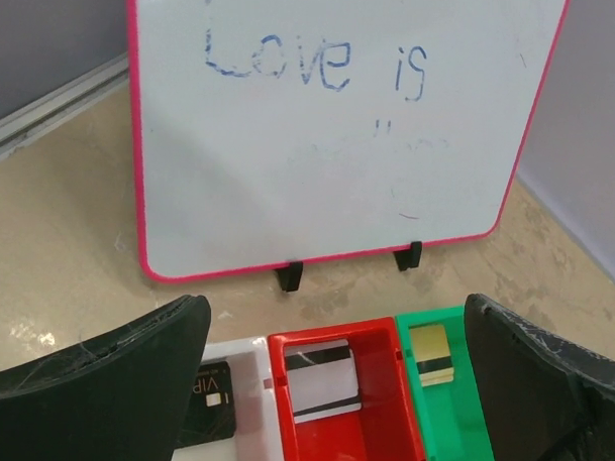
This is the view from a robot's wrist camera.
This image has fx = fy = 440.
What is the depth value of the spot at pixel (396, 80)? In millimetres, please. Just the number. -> 379
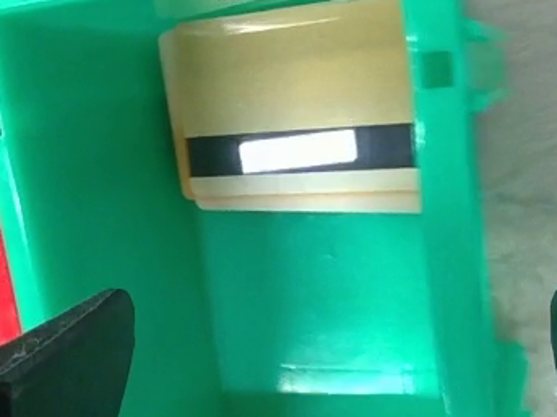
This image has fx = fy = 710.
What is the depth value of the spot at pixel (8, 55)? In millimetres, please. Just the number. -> 178
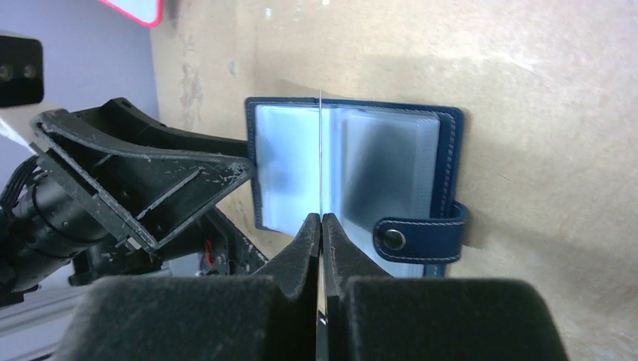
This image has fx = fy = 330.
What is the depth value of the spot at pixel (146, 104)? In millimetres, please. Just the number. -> 613
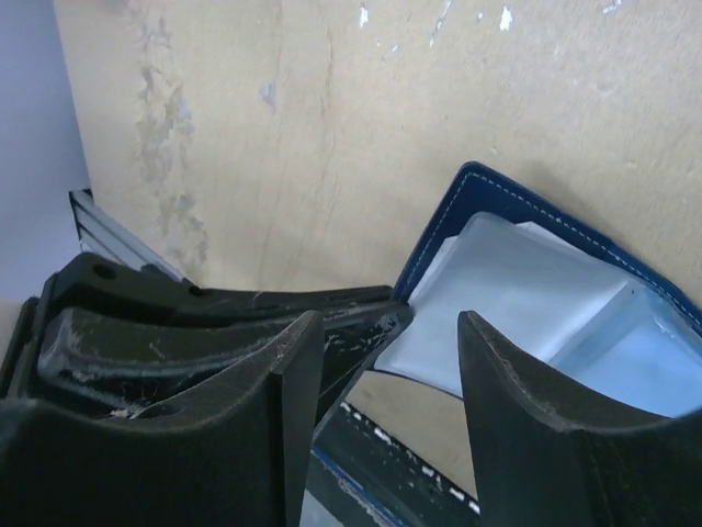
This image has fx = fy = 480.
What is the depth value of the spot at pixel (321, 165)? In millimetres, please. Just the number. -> 262
